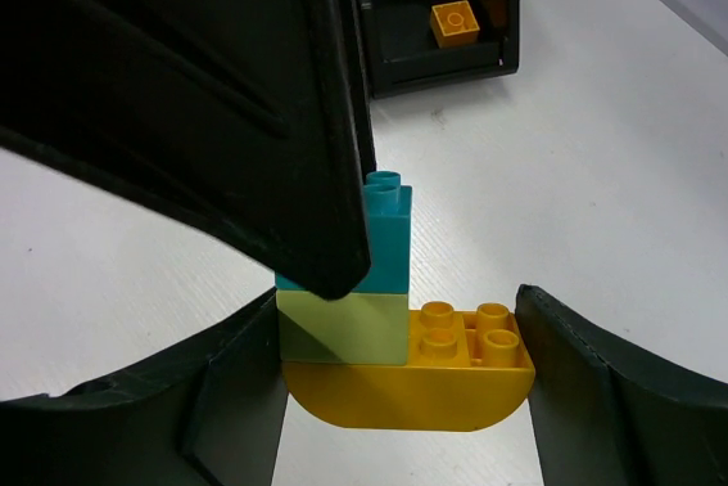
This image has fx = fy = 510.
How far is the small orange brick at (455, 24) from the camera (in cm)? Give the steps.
Physical size ≈ 3.7 cm
Edge pixels: (432, 28), (476, 21)
Apparent size = √((476 - 432)² + (28 - 21)²) = 45 px
Distance from the camera = focal length · physical size / apparent size = 510 · 3.7 / 45 = 41.9 cm
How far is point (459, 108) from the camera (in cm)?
41.6
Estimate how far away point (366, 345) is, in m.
0.122
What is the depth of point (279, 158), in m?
0.083
